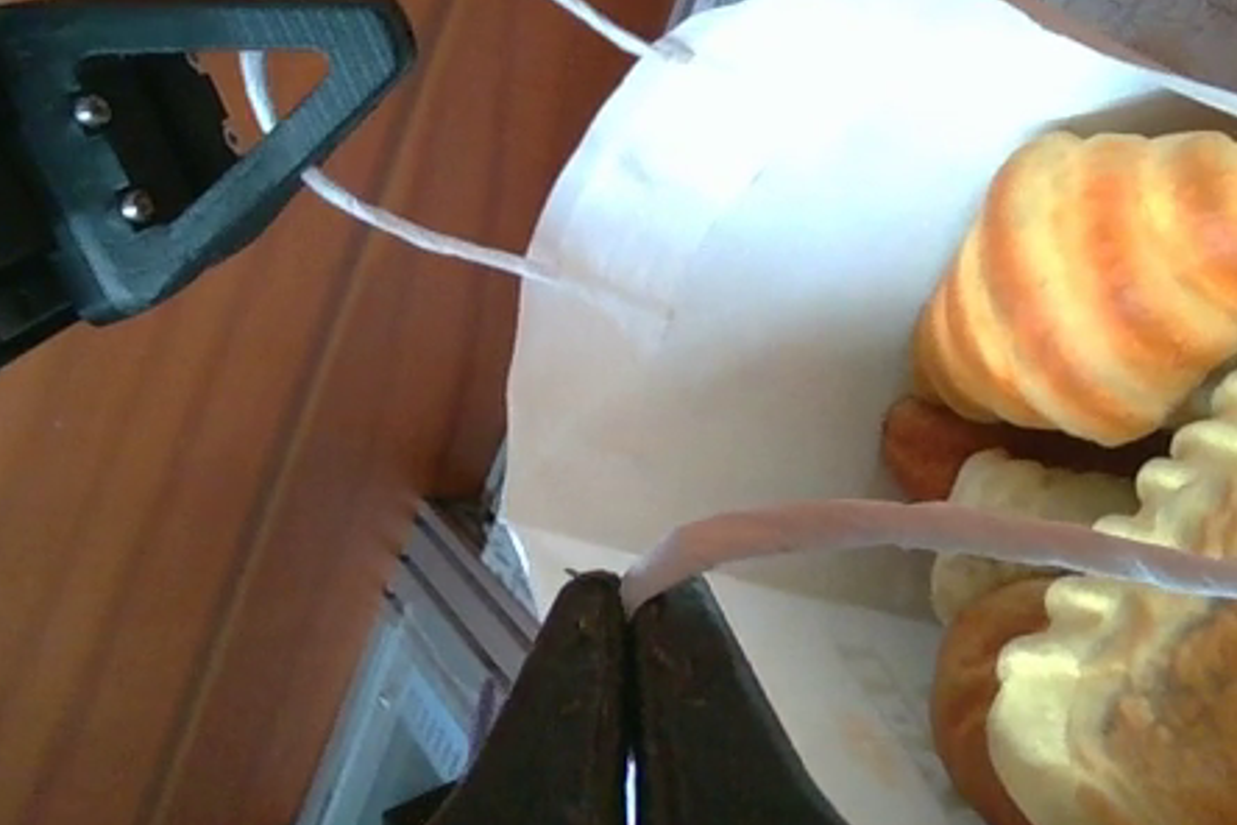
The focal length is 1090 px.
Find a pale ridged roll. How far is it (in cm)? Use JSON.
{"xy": [1124, 260], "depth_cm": 24.7}
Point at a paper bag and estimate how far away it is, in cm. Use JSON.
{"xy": [773, 196], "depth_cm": 29.3}
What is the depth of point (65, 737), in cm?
67.3
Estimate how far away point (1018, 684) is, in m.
0.225
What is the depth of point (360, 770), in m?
0.761
